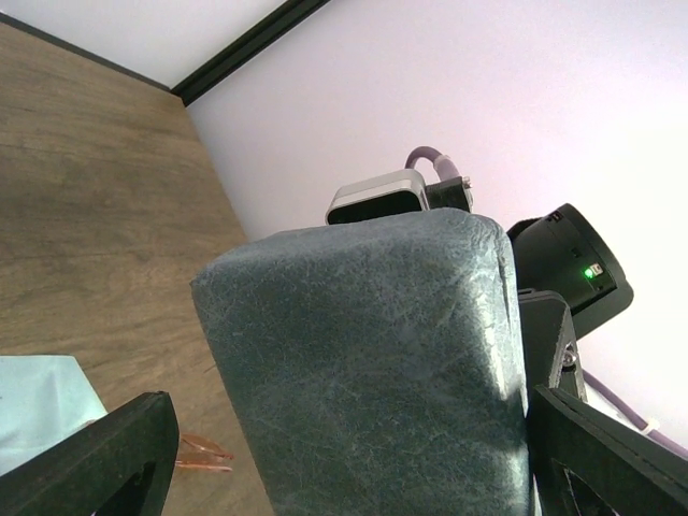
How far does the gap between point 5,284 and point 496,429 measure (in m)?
0.408

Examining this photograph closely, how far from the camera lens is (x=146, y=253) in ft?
1.644

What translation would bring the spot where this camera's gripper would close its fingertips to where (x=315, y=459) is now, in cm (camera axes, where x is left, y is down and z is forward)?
(0.8, 1.1, 0.2)

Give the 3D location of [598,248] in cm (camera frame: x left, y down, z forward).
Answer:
(-14.0, -0.7, 23.3)

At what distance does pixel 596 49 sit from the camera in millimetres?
604

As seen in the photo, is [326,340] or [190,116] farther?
[190,116]

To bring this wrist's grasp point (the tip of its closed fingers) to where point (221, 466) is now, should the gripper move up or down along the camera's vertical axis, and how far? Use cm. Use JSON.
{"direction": "down", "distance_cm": 18.2}

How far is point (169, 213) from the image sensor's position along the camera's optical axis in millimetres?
575

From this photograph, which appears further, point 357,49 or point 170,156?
point 357,49

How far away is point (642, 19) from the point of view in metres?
0.585

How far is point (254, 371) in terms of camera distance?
94 millimetres

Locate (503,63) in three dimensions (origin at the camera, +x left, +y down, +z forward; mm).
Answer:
(-240, -306, 645)

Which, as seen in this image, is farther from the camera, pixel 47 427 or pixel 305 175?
pixel 305 175

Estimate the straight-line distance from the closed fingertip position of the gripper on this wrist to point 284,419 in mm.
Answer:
15

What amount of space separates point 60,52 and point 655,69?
0.797 m

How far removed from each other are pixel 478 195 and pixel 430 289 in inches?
25.12

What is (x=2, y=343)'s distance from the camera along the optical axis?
1.054ft

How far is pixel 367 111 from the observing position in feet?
2.344

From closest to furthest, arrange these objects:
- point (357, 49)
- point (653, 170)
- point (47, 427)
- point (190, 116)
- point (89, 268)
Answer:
1. point (47, 427)
2. point (89, 268)
3. point (653, 170)
4. point (357, 49)
5. point (190, 116)

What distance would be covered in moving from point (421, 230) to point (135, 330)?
0.440 meters

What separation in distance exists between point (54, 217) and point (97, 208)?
5.8 cm

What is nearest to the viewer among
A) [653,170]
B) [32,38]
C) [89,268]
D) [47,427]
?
[47,427]

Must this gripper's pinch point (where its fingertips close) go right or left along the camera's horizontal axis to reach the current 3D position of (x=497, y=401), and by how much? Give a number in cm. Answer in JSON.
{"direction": "right", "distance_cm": 2.7}

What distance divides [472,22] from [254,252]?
0.709 metres

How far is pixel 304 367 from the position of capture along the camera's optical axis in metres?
0.089

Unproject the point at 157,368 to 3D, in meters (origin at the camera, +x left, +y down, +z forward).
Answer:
(0.200, 0.112, 0.439)

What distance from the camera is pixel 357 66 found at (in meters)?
0.713
